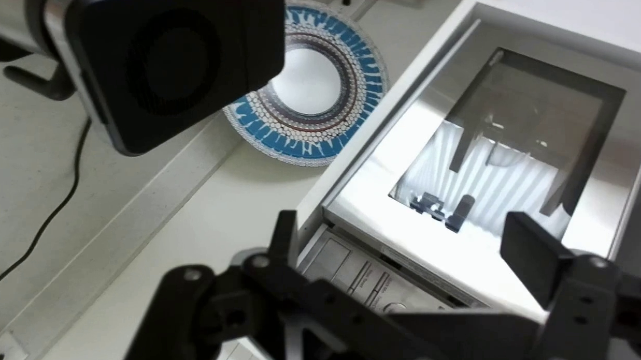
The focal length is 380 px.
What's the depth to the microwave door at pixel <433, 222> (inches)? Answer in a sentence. The microwave door at pixel <433, 222> is at a depth of 15.0 inches.
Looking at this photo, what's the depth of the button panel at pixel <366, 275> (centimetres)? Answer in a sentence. The button panel at pixel <366, 275> appears at a camera distance of 39.5 centimetres.
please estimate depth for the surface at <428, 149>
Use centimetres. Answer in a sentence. From the viewpoint of this photo, the surface at <428, 149> is 43.5 centimetres away.
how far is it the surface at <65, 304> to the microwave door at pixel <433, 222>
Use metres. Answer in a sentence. The segment joining the surface at <65, 304> and the microwave door at pixel <433, 222> has a length of 0.778 metres.
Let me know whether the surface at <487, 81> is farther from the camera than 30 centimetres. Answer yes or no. Yes
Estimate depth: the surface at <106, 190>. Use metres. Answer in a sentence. The surface at <106, 190> has a depth from the camera of 0.814 metres.
